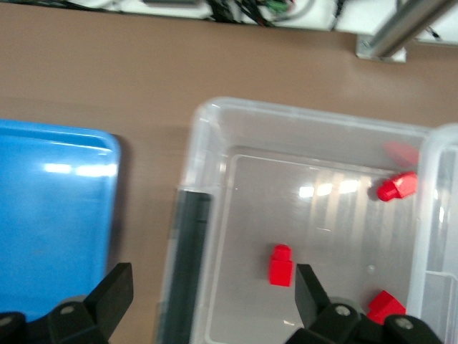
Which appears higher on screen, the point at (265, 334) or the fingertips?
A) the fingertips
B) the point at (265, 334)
A

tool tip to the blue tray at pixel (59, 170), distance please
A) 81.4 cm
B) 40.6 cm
B

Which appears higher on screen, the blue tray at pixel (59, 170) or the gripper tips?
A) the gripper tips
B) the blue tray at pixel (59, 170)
B

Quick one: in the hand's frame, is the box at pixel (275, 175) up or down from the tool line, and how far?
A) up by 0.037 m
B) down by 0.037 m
A

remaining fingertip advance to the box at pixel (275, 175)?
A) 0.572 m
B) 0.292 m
B

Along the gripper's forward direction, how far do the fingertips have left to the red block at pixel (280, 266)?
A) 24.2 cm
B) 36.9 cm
A

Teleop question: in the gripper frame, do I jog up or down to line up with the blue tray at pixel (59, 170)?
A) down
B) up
B

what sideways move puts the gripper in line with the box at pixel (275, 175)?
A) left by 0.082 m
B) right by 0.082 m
B

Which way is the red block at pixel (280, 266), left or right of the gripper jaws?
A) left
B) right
B

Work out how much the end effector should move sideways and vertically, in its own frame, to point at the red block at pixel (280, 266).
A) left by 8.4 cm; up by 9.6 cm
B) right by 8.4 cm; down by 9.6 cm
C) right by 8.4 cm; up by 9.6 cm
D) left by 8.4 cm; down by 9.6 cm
B

